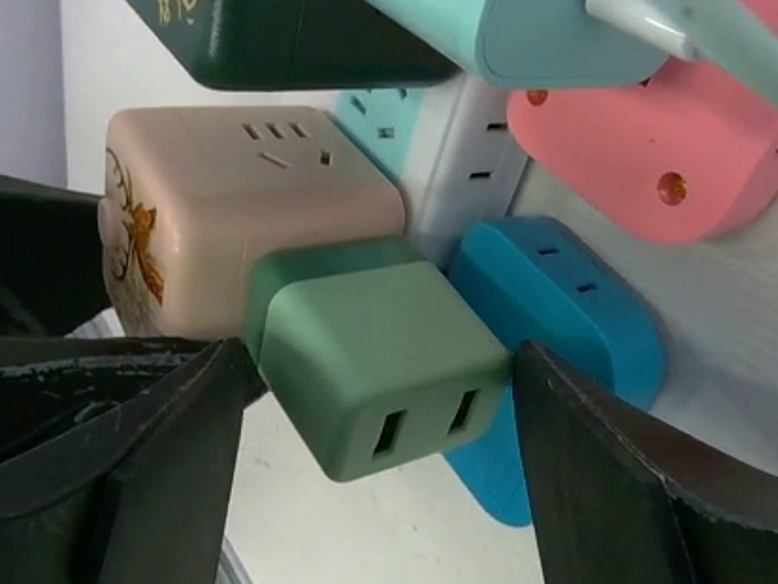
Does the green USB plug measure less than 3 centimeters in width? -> Nope.
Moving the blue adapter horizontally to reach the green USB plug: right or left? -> left
